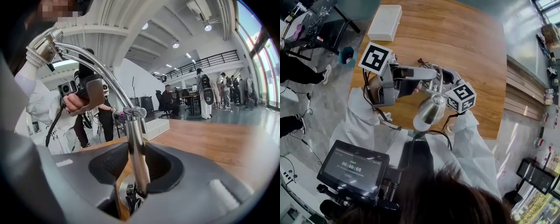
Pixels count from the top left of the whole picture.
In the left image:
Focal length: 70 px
From the surface at (x=155, y=122) to the surface at (x=156, y=52) it is 7.57 m.
Measured from the camera, the closer of the surface at (x=177, y=111) and the surface at (x=155, y=122) is the surface at (x=155, y=122).
The surface at (x=106, y=116) lies at roughly 1.28 m from the camera.
Of the surface at (x=149, y=102) and the surface at (x=156, y=52), the one farther from the camera is the surface at (x=156, y=52).
In the comparison between the surface at (x=137, y=89) and the surface at (x=178, y=59), the closer to the camera is the surface at (x=137, y=89).
